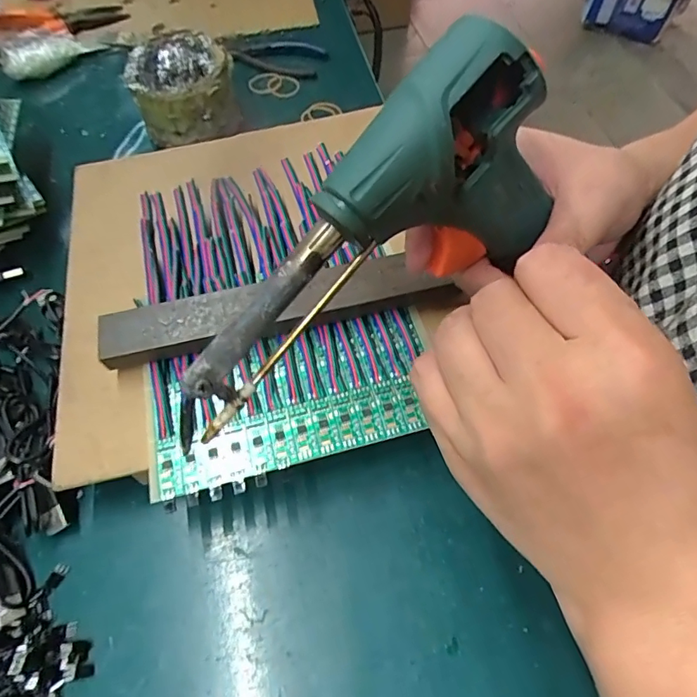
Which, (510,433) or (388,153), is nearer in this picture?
(510,433)

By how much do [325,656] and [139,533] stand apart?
0.12 meters

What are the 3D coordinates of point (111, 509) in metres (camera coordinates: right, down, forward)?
(-0.138, 0.093, 0.288)

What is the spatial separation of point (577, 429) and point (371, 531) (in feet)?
0.57

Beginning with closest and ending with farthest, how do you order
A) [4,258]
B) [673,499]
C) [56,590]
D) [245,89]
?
[673,499] → [56,590] → [4,258] → [245,89]

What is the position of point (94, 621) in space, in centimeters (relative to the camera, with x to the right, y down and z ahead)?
(-13.2, 14.1, 25.7)

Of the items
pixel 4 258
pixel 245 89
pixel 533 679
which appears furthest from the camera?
pixel 245 89

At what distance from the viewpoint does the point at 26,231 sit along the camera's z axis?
0.38 metres

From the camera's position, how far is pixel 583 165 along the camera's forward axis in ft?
0.74

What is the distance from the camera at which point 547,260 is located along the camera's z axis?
15.1 centimetres

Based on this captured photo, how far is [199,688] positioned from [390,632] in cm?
9.6

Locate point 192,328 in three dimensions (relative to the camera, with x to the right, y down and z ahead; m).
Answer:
(-0.088, -0.011, 0.279)

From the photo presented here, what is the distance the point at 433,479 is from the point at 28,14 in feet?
2.05

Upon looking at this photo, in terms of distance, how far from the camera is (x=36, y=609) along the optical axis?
0.844ft

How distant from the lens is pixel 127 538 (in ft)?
0.91

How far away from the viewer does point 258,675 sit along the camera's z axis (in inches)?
9.53

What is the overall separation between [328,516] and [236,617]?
0.07 metres

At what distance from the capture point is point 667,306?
0.22 metres

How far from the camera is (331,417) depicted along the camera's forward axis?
0.27 metres

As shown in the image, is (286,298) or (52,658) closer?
(286,298)

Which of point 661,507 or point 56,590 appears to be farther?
point 56,590

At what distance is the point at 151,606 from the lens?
0.853 ft

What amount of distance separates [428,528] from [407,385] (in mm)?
80
